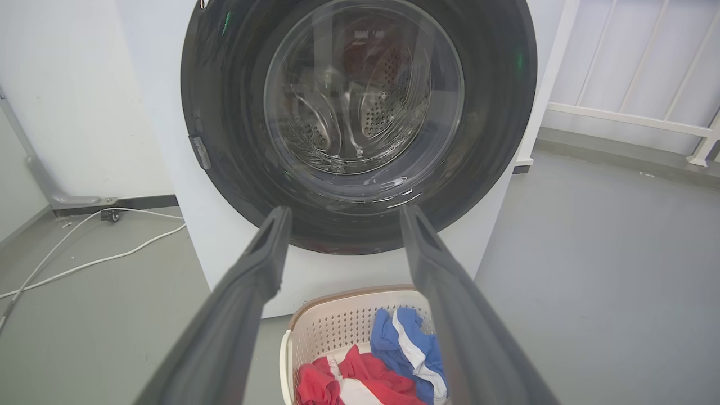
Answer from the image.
1. What's the z-distance of point [256, 157] from the camera? No need to be exact.
16 in.
2. What's the distance to point [378, 324] from the camera position? No need to be exact.
21 in.
3. What is the direct line distance between point [567, 148] and point [395, 352]? No need to be exact.
63 in.
4. From the camera's point of view, which is nearer: point [419, 75] or point [458, 27]?
Point [458, 27].
